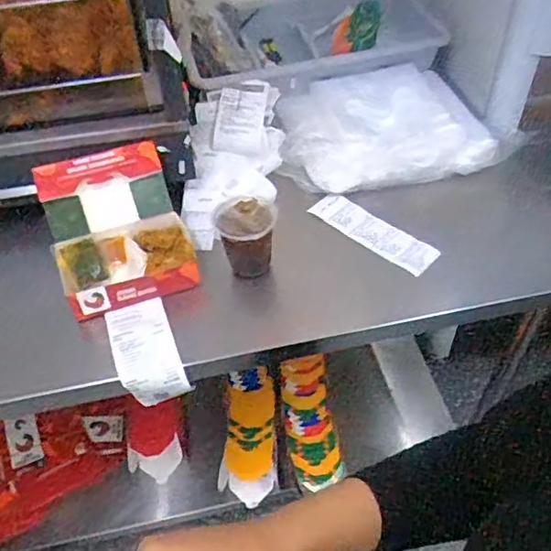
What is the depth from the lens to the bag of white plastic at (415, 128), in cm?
101.5
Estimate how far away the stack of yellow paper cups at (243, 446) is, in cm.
127.0
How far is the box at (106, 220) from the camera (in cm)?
81.9
